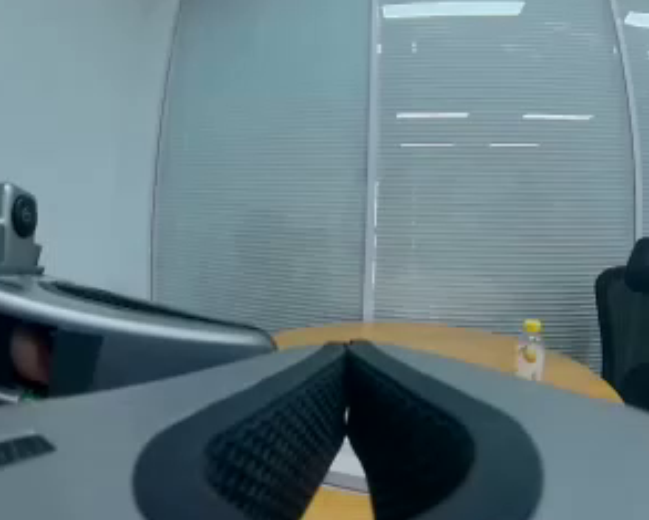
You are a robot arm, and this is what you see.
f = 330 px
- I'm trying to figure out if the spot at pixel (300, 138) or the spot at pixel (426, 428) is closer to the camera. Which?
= spot at pixel (426, 428)
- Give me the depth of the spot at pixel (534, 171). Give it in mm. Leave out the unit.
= 1120
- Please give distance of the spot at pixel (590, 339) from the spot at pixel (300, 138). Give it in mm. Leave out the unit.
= 1456
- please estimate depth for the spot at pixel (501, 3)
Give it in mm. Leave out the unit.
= 1025
